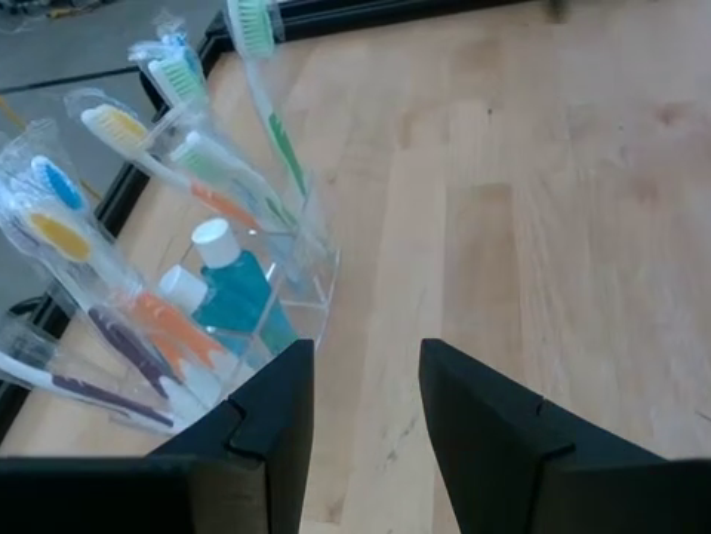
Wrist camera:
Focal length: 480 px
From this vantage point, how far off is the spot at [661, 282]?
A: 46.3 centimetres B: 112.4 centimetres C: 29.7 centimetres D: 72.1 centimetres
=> C
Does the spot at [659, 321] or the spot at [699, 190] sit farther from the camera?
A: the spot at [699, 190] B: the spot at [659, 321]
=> A
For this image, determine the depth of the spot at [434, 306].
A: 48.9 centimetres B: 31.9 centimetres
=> B
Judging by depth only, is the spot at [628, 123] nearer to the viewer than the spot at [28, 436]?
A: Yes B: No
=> B
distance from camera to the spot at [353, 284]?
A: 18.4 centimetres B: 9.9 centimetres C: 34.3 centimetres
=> C
